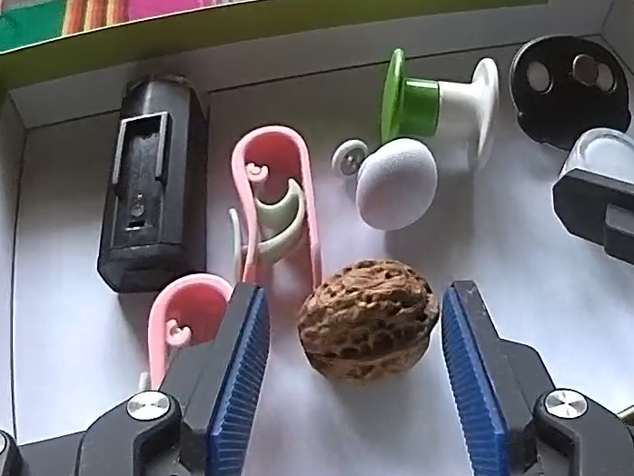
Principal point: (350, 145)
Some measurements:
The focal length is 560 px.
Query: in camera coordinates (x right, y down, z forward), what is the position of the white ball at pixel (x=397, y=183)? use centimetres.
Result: 1.1, 0.7, 14.5
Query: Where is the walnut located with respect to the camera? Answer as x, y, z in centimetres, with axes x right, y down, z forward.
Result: 0.2, 3.5, 11.2
